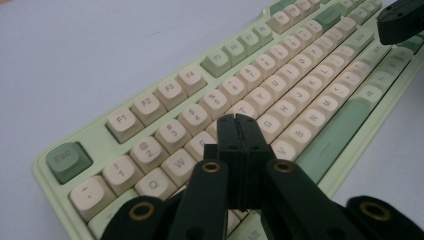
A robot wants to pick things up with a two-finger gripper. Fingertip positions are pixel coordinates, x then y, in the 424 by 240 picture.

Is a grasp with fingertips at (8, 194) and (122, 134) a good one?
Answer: No

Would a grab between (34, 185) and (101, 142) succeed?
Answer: Yes

